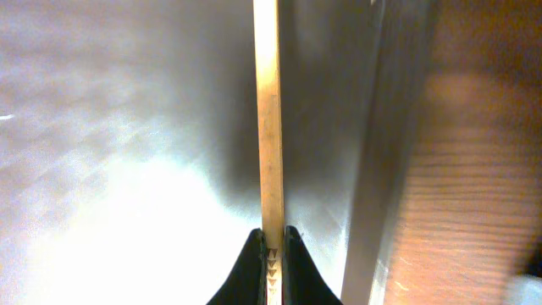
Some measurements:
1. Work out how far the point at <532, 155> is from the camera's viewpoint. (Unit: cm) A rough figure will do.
approx. 12cm
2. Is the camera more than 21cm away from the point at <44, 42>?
no
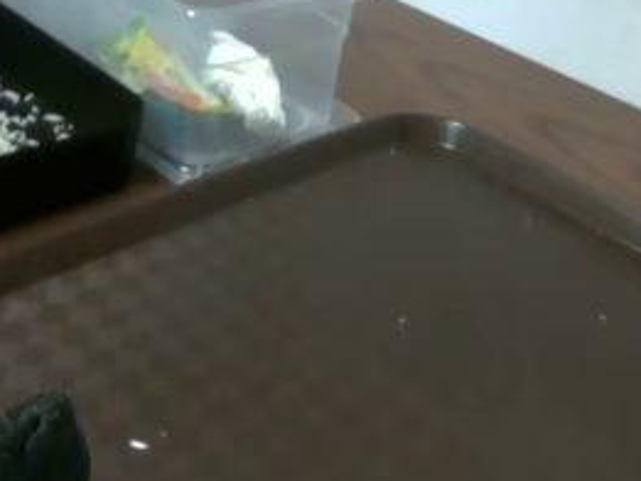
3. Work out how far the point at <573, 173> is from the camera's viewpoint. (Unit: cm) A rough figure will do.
approx. 52cm
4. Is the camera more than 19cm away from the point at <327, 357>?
yes
